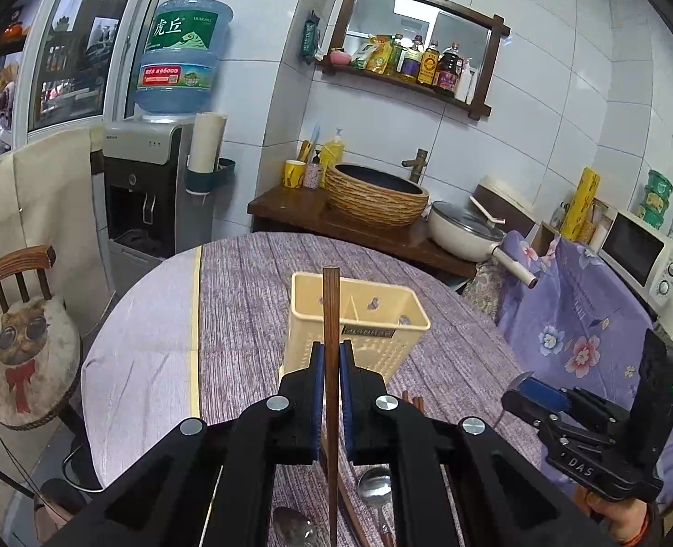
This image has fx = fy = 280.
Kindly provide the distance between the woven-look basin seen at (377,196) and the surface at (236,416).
70.9 cm
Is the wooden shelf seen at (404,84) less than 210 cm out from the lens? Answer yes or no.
Yes
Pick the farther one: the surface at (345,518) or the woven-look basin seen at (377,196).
The woven-look basin seen at (377,196)
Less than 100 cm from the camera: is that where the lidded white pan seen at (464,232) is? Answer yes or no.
Yes
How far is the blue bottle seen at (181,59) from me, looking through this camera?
50.0 cm
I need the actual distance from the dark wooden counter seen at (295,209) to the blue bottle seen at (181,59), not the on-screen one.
60.5 cm
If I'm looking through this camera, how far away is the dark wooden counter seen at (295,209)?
87.9 cm
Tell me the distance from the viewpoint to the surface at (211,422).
26.3 cm
